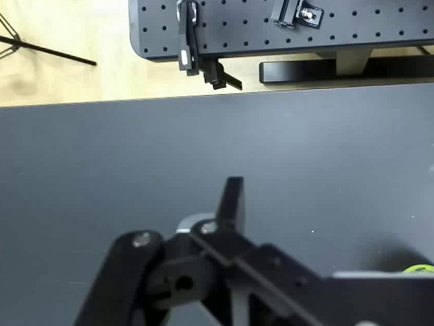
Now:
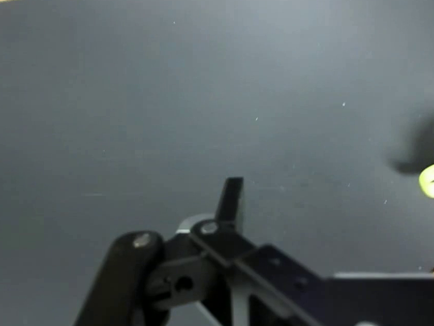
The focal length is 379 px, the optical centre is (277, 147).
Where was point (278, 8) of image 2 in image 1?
[261, 143]
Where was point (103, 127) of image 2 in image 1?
[94, 222]
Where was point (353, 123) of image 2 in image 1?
[317, 251]
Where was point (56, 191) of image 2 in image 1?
[42, 275]
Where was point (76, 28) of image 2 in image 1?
[88, 135]
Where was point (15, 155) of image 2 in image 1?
[12, 236]
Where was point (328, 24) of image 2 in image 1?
[303, 162]
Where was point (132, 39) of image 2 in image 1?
[133, 151]
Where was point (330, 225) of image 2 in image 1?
out of view
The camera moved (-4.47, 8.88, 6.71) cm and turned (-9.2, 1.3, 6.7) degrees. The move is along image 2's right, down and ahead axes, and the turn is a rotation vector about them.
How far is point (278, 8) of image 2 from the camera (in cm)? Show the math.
Same point in image 1: (261, 143)
Lens distortion: small
Corrected for the turn = (261, 143) rotated by (9.2, -1.3, -6.7) degrees = (248, 84)
Parallax in y = 84 - 8 = 76 px
Pixels from centre = 84 - 147 = -63 px
Depth = (focal length · move down - pixels from centre · move ahead) / parallax = (379 · 8.88 - (-63) · 6.71) / 76 = (3365.52 - (-422.73)) / 76 = 3788.25 / 76 = 49.8 cm
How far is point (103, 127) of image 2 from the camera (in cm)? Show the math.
Same point in image 1: (94, 222)
Lens distortion: small
Corrected for the turn = (94, 222) rotated by (9.2, -1.3, -6.7) degrees = (94, 182)
Parallax in y = 182 - 127 = 55 px
Pixels from centre = 182 - 147 = 35 px
Depth = (focal length · move down - pixels from centre · move ahead) / parallax = (379 · 8.88 - 35 · 6.71) / 55 = (3365.52 - 234.85) / 55 = 3130.67 / 55 = 56.9 cm
